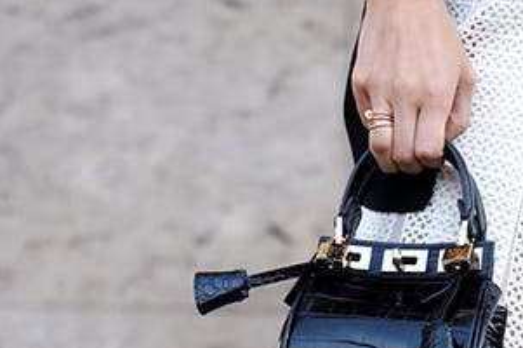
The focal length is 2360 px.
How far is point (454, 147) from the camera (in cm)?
153.6
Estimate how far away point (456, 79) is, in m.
1.53
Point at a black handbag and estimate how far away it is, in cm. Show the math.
Pixel: (384, 319)
Edge pixels: (197, 308), (503, 322)
Size in the image = √((503 − 197)² + (322 − 308)²) = 306 px
Actual size ≈ 19.2 cm
Distance = focal length × actual size ÷ size in the image = 2360 × 19.2 ÷ 306 = 148.1 cm
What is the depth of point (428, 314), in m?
1.47
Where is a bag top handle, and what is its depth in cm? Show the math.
Pixel: (372, 169)
Edge pixels: (343, 192), (480, 197)
Size in the image = √((480 − 343)² + (197 − 192)²) = 137 px
Actual size ≈ 9.0 cm
Distance = focal length × actual size ÷ size in the image = 2360 × 9.0 ÷ 137 = 155.0 cm
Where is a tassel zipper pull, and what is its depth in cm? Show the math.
Pixel: (237, 284)
Edge pixels: (193, 296), (310, 263)
Size in the image = √((310 − 193)² + (296 − 263)²) = 122 px
Actual size ≈ 7.9 cm
Distance = focal length × actual size ÷ size in the image = 2360 × 7.9 ÷ 122 = 152.8 cm
